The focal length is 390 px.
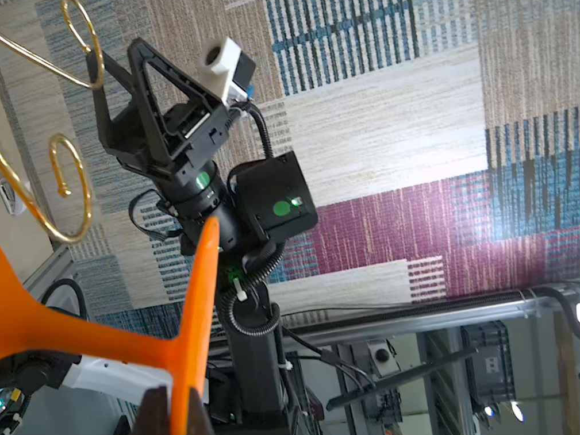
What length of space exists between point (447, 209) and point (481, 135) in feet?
0.418

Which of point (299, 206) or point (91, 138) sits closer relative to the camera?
point (299, 206)

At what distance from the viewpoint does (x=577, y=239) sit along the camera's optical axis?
33.55 inches

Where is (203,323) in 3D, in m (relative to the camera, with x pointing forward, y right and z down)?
(0.096, -0.022, 0.025)

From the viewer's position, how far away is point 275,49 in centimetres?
66.7

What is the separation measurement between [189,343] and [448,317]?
828 millimetres

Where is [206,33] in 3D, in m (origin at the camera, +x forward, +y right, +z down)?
(0.642, -0.143, -0.300)

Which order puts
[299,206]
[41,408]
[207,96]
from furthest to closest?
[41,408], [299,206], [207,96]

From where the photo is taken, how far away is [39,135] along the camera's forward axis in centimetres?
65.5

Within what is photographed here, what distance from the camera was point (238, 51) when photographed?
347mm

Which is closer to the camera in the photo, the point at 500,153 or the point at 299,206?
the point at 299,206

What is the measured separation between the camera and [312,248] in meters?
0.798

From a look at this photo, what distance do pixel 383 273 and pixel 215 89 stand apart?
0.582m

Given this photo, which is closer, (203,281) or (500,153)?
(203,281)

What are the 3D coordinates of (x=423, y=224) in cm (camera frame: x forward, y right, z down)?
(80.9, 22.4, 0.7)

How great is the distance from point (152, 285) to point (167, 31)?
47.8cm

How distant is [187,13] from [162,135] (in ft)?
1.514

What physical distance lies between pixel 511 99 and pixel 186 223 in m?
0.611

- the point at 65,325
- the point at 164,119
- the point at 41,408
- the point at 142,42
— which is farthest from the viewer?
the point at 41,408

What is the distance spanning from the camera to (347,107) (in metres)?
0.716

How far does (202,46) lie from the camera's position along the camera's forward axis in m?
0.648

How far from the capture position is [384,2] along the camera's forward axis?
0.667 m

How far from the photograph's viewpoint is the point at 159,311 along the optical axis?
81.3 centimetres
